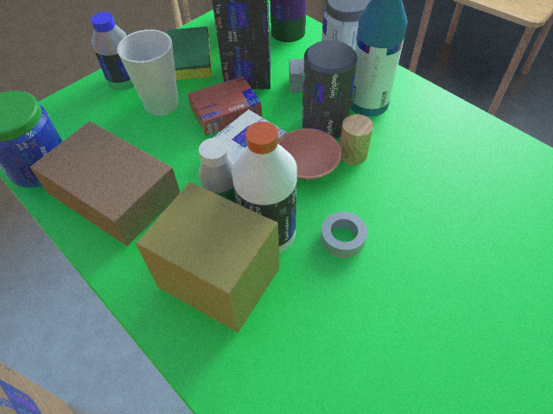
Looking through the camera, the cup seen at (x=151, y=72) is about 62.1 cm away.
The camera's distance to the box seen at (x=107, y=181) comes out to 55.0 cm.
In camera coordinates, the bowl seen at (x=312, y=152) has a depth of 63.7 cm.
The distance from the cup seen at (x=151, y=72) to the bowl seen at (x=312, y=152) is 24.0 cm.
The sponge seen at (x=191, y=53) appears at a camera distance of 73.9 cm.
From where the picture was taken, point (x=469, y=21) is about 237.2 cm away.
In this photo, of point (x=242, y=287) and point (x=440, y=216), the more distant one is point (x=440, y=216).
